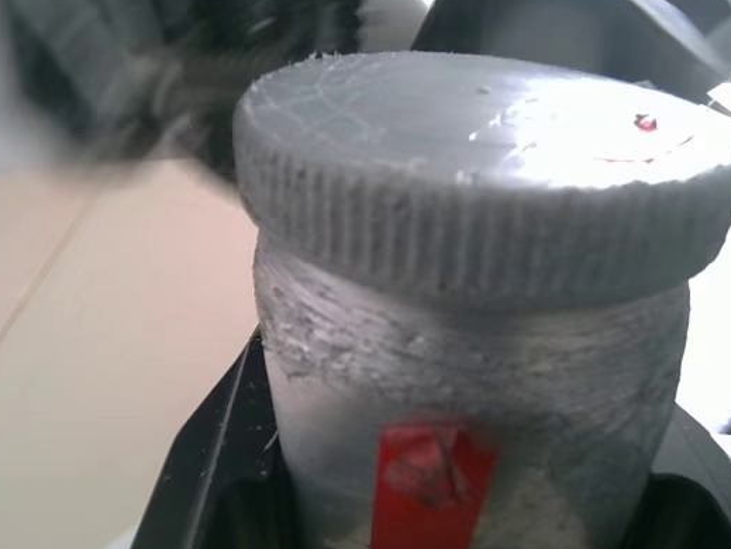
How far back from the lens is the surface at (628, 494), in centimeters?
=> About 6.0 cm.
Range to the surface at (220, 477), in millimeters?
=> About 59 mm.
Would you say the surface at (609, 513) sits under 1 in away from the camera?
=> No.
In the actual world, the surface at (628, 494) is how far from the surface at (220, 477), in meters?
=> About 0.045 m.
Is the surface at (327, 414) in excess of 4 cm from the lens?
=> Yes.
